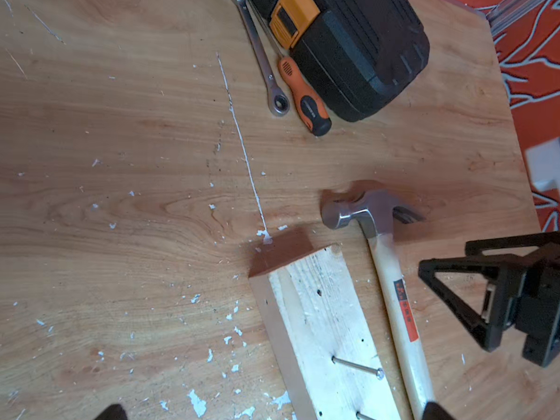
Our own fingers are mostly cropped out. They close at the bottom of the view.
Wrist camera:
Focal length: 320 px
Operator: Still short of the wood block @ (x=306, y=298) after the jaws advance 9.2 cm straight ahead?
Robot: Yes.
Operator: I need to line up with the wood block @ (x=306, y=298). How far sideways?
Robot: Probably 28 mm right.
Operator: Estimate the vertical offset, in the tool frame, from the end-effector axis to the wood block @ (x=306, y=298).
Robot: It's 68 mm down in the gripper's frame.
